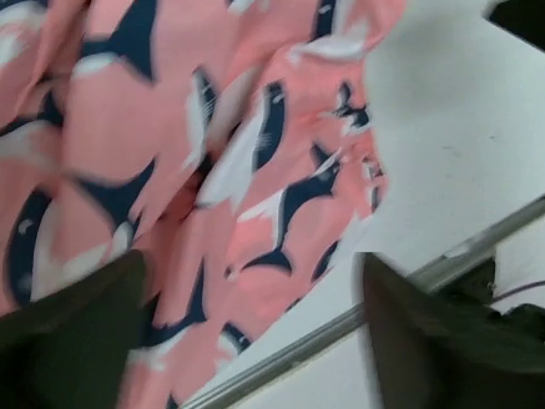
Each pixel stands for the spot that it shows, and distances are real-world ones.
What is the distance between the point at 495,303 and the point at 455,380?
28.79 inches

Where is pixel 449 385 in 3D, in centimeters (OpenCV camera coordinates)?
(2.5, 2.6, 7.0)

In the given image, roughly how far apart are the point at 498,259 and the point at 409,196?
9.59 inches

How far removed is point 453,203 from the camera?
584 millimetres

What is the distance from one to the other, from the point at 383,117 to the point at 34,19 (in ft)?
1.02

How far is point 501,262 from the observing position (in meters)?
0.69

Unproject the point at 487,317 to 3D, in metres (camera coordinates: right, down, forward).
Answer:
(0.252, 0.132, 0.575)

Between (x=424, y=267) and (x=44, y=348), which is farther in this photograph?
(x=424, y=267)

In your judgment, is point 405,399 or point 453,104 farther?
point 453,104

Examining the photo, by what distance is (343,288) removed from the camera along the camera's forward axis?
0.52 m

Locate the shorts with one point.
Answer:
(127, 115)

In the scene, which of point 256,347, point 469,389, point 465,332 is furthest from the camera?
point 256,347

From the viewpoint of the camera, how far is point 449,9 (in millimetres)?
480

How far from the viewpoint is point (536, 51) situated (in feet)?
1.93

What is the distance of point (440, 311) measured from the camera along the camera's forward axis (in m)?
0.10

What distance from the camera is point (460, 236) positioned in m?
0.61

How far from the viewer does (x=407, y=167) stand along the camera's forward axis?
1.690ft

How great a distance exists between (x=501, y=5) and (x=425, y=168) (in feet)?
0.79
